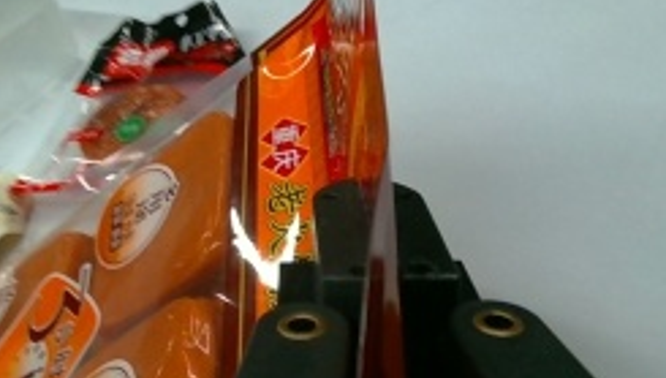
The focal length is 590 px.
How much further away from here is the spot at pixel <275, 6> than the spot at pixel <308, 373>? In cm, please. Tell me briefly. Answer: About 34.3 centimetres.
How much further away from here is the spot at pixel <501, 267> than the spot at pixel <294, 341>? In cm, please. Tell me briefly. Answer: About 14.6 centimetres.
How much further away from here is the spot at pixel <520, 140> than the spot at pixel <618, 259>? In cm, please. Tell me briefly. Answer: About 5.1 centimetres.
